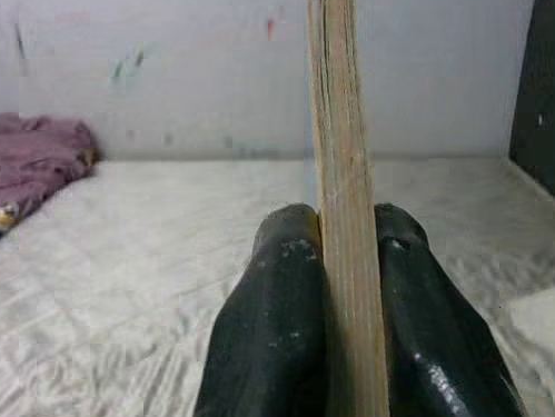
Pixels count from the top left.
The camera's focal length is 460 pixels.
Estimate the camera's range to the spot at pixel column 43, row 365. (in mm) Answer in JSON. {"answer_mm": 652}
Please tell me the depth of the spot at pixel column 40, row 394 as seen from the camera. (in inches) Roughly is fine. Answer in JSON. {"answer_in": 24}
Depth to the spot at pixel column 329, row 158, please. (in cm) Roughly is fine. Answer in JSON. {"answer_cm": 8}
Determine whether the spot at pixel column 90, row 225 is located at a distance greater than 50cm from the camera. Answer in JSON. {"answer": true}
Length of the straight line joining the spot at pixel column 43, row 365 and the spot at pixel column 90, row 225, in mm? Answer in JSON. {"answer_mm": 427}
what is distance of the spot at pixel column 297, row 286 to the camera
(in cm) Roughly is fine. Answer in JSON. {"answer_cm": 6}
